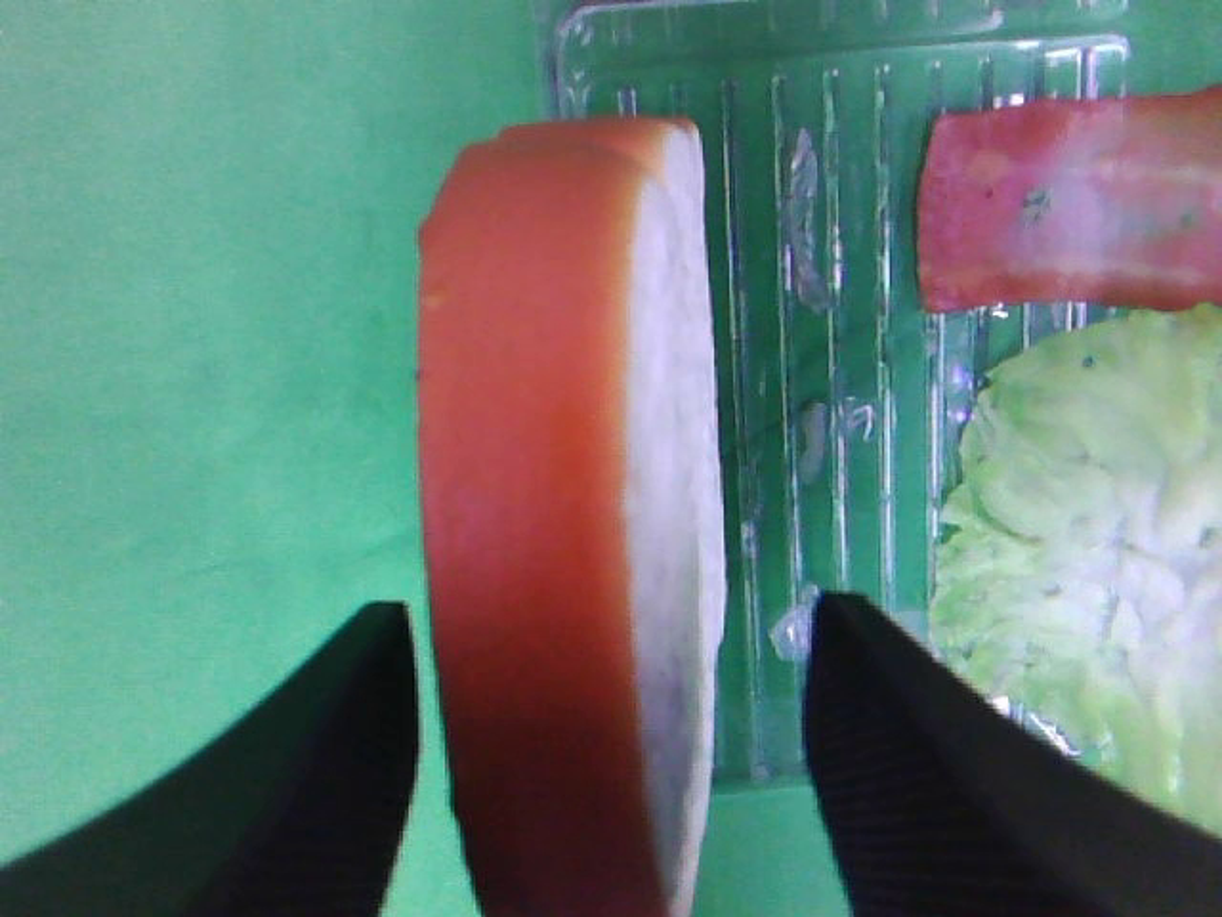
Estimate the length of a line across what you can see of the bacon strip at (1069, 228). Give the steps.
Real span ≈ 4.3 cm
Endpoints: (1068, 100), (1071, 301)
Span in the image = √((1071 − 1068)² + (301 − 100)²) = 201 px
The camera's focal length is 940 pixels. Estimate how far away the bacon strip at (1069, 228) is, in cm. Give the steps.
Depth = focal length × real span / span in the image = 940 × 4.3 / 201 = 20.1 cm
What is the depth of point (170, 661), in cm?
22.5
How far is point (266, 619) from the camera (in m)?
0.22
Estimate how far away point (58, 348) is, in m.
0.21
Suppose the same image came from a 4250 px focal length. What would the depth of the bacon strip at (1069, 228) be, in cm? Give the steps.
Depth = focal length × real span / span in the image = 4250 × 4.3 / 201 = 90.9 cm
